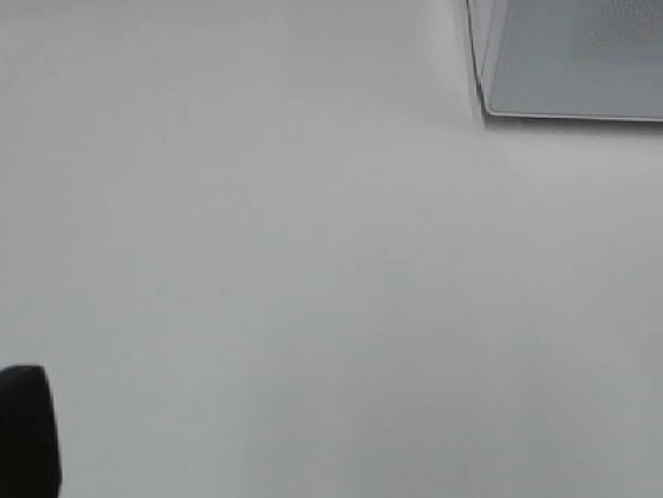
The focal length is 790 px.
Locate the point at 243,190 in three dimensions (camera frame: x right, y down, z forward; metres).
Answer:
(-0.052, -0.035, 0.476)

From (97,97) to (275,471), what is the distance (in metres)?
0.292

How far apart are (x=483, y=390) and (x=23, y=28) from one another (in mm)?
421

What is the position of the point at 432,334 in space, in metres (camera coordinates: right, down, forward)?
(0.052, 0.044, 0.408)

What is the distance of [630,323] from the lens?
412 mm

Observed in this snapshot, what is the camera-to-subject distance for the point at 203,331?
0.410 meters

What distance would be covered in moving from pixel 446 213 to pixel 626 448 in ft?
0.537

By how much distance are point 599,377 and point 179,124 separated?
29.8cm

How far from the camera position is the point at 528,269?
1.430 ft

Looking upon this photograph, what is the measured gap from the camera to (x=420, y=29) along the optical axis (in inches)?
22.91

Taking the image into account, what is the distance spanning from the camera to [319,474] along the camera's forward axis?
1.176 feet

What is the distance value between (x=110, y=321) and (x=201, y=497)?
0.357 feet

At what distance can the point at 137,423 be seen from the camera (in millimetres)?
376

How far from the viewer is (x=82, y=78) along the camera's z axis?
545 millimetres

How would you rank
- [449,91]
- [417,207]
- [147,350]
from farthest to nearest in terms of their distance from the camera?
[449,91] → [417,207] → [147,350]

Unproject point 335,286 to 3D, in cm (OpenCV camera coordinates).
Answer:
(0.2, 2.0, 42.9)

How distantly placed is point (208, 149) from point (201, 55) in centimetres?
9.6

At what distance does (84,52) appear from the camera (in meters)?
0.564

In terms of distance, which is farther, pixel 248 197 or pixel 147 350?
pixel 248 197

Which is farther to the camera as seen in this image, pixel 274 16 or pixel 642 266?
pixel 274 16

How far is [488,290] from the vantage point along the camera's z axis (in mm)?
426

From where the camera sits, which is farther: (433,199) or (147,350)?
(433,199)

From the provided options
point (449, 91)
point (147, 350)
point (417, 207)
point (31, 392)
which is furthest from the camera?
point (449, 91)
